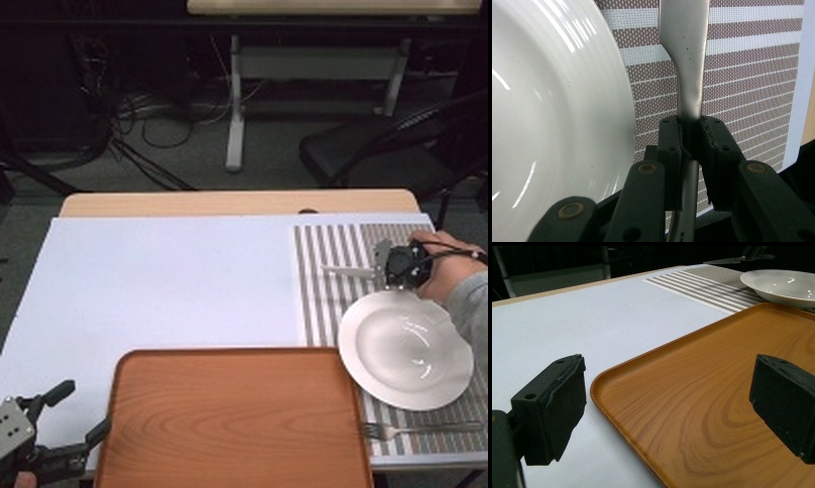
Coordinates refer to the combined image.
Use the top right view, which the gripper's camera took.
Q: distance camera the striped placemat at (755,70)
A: 19.4 cm
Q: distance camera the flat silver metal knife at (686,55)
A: 8.0 cm
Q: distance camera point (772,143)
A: 23.6 cm
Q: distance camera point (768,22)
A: 18.5 cm
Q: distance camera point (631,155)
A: 12.4 cm
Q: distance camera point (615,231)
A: 4.8 cm
